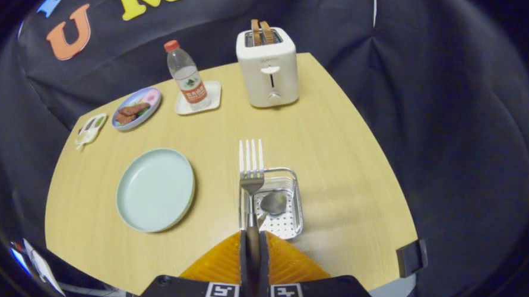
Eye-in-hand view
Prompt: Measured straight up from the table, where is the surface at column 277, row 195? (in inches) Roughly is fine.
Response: 1 inch

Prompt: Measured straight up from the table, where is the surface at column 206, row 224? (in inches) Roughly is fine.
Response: 0 inches

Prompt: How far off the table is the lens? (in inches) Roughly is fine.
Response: 13 inches

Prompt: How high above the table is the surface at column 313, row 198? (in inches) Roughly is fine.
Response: 0 inches

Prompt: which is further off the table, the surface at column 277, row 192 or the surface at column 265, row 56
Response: the surface at column 265, row 56

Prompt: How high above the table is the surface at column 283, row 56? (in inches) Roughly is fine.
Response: 7 inches

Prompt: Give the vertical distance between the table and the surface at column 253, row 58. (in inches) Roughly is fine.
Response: 7 inches

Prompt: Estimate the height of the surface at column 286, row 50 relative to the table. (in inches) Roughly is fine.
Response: 7 inches

